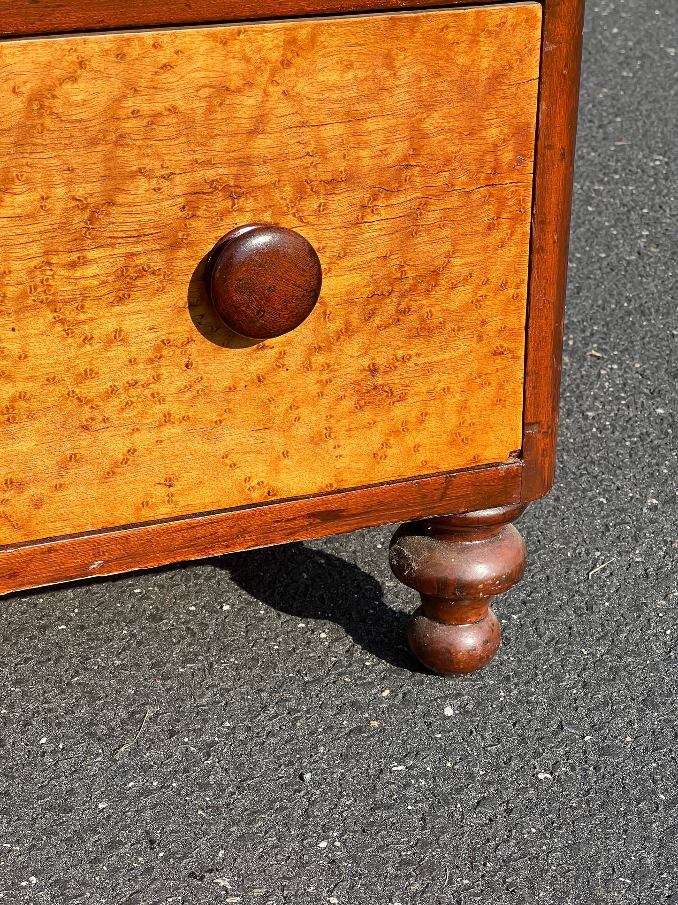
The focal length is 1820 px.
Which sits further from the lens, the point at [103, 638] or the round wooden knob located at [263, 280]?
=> The point at [103, 638]
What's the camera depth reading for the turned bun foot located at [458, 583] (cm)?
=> ~116.1 centimetres
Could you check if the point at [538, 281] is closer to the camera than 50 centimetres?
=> No
